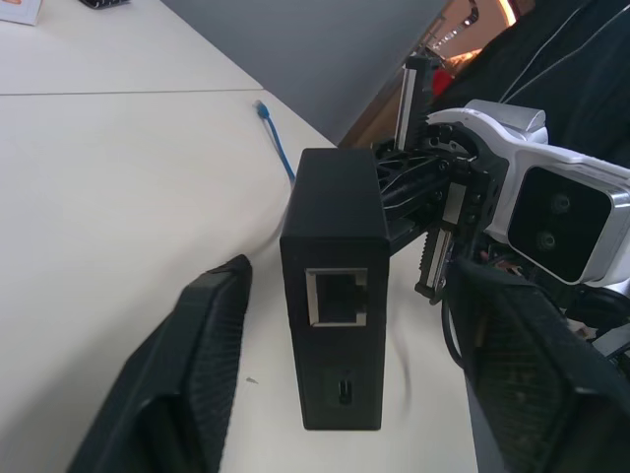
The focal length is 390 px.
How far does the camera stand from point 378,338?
9.1cm

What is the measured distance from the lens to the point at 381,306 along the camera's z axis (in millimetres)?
87

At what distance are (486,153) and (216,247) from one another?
0.585ft

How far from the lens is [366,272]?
0.273 feet

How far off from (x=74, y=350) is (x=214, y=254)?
11.2 cm

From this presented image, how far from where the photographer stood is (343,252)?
81 millimetres

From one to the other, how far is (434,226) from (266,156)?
0.301 m

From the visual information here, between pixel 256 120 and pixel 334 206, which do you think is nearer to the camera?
pixel 334 206

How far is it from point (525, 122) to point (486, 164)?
0.060m

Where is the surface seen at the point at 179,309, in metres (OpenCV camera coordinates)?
(-0.026, 0.014, 0.074)

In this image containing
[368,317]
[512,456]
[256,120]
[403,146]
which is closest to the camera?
[512,456]

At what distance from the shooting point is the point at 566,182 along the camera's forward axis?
0.484ft

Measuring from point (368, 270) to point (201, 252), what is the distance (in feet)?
0.628

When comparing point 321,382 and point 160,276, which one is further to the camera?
point 160,276

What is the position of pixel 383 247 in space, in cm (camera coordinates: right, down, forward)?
(1.4, 0.2, 8.0)

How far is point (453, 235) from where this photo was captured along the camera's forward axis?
0.570ft

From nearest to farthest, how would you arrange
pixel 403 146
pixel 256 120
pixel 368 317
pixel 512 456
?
pixel 512 456 < pixel 368 317 < pixel 403 146 < pixel 256 120

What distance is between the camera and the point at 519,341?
6.7 cm

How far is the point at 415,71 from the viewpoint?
0.538ft

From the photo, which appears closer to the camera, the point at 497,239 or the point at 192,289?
the point at 192,289

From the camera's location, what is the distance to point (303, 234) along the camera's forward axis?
0.081 m

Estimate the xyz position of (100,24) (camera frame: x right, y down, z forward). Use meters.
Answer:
(-0.235, -0.234, 0.419)

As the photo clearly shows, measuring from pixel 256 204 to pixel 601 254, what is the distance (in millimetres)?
261
